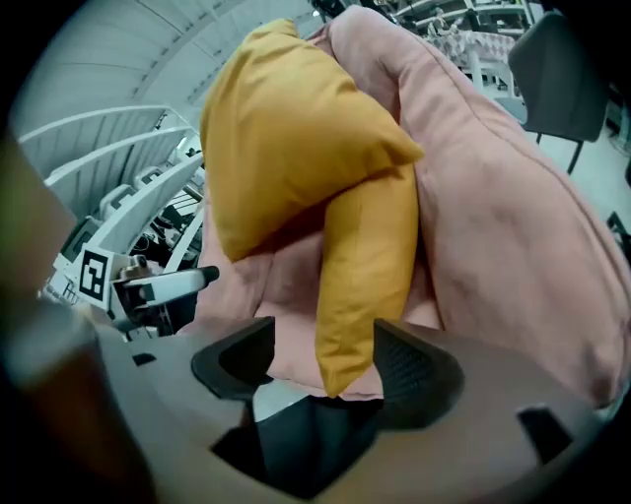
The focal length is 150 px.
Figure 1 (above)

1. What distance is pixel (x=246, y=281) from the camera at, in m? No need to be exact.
Approx. 0.31 m
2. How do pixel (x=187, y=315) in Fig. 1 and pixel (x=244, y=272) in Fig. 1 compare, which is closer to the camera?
Pixel (x=187, y=315) in Fig. 1
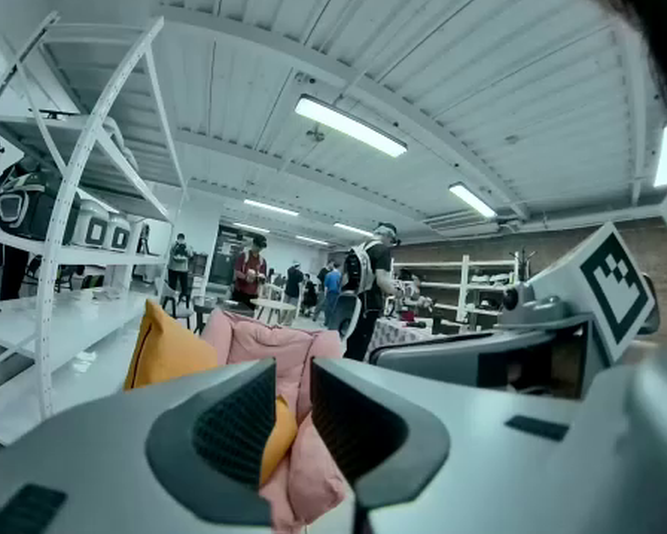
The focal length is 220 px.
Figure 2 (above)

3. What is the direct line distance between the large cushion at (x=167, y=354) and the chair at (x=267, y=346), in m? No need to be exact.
Approx. 0.52 m
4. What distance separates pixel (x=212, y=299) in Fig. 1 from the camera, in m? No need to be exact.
Approx. 0.27 m
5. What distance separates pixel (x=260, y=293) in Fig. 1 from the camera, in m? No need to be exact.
Approx. 0.33 m
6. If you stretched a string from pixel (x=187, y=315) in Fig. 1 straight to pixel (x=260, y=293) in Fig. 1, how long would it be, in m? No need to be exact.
Approx. 0.17 m
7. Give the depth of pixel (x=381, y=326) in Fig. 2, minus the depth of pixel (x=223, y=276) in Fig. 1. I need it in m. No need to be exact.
2.02 m
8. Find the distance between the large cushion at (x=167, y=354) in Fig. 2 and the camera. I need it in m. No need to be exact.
Approx. 0.48 m
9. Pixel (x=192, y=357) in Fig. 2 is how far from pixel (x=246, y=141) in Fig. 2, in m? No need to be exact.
Approx. 3.19 m
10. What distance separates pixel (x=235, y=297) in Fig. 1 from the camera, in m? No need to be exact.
Approx. 0.29 m
